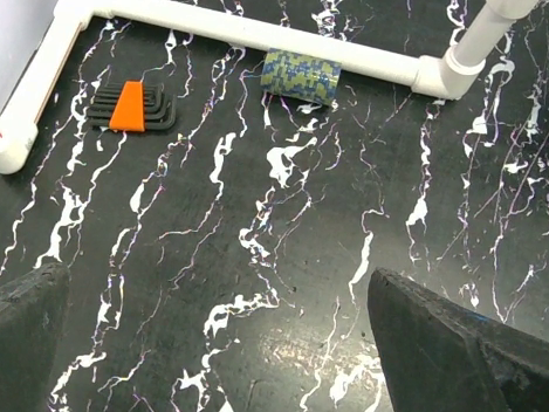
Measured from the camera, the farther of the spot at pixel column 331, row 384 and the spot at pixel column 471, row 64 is the spot at pixel column 471, row 64.
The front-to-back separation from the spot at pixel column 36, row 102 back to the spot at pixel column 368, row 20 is 0.089 m.
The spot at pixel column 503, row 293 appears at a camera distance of 0.426 m.
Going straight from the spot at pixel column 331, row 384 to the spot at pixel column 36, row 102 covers 0.347 m.
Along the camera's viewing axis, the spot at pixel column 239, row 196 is 0.440 m out.
